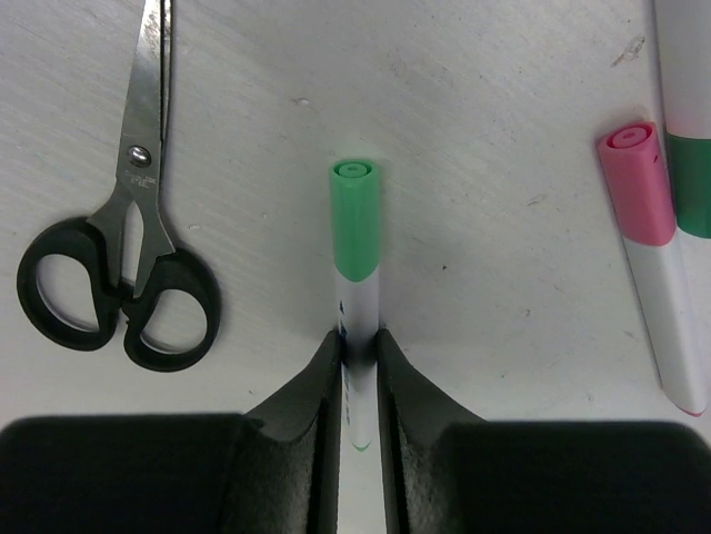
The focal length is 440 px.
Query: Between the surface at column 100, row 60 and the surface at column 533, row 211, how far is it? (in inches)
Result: Best guess: 4.3 inches.
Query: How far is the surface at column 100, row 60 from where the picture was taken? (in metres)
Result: That's 0.093 metres.
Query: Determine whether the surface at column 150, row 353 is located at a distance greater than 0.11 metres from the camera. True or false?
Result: true
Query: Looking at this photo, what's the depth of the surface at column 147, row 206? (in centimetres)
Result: 11.5 centimetres from the camera.
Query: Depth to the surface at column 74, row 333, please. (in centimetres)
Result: It's about 14.4 centimetres away.
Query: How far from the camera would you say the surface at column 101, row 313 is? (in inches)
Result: I'd estimate 5.4 inches.
